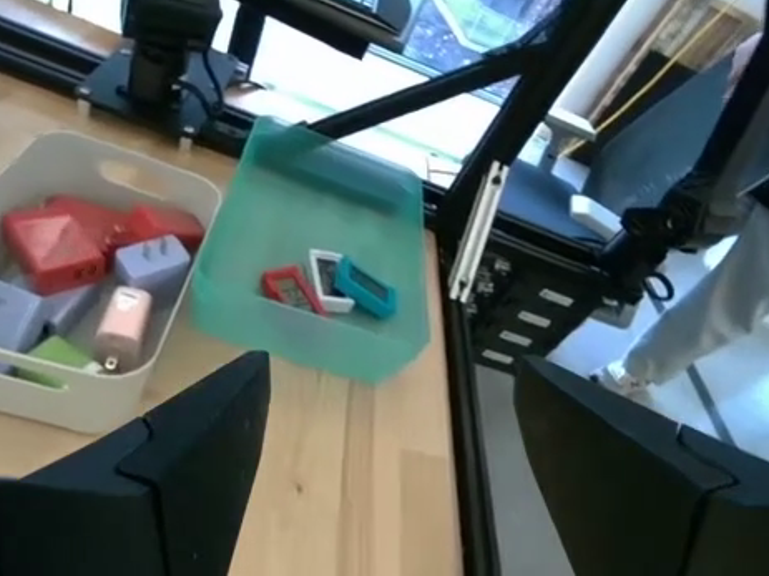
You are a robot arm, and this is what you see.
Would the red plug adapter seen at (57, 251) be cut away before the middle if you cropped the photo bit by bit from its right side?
No.
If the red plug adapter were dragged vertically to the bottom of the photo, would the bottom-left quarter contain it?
Yes.
